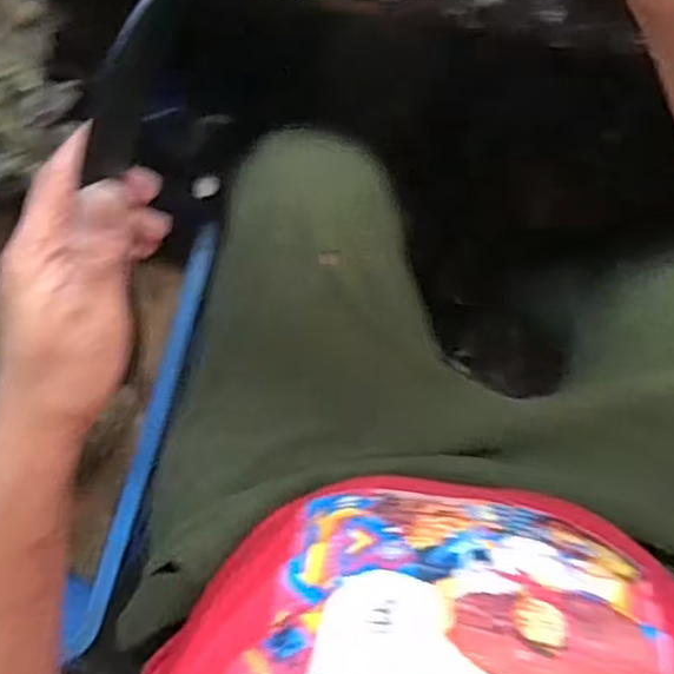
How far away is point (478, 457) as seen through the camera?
543 millimetres

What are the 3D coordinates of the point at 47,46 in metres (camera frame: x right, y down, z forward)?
(-0.198, -0.198, 0.440)

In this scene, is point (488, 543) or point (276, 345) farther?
point (276, 345)

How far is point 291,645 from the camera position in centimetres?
32.6

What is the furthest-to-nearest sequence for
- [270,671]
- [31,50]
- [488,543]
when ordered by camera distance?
[31,50] > [488,543] > [270,671]

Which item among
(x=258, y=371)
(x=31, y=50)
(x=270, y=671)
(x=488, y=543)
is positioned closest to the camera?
(x=270, y=671)

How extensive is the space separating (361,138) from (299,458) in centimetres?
60.0

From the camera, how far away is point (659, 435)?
501 millimetres

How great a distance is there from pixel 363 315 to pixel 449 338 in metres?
0.541

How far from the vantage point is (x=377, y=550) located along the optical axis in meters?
0.378

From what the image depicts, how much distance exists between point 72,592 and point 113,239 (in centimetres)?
68.4

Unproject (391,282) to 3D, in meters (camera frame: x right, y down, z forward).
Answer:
(0.037, -0.044, 0.537)

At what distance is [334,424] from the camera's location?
531 millimetres

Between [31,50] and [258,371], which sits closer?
[31,50]

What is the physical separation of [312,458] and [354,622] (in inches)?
7.71

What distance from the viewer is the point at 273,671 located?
0.314 m

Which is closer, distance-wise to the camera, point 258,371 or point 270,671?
point 270,671

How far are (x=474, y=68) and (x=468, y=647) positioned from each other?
799 mm

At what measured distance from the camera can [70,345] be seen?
0.303m

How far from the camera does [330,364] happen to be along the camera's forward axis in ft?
1.733

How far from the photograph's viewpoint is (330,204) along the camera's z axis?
1.696 ft

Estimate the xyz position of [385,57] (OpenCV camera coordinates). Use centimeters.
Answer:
(6.5, -38.3, 93.7)

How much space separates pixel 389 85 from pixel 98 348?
75.7 centimetres
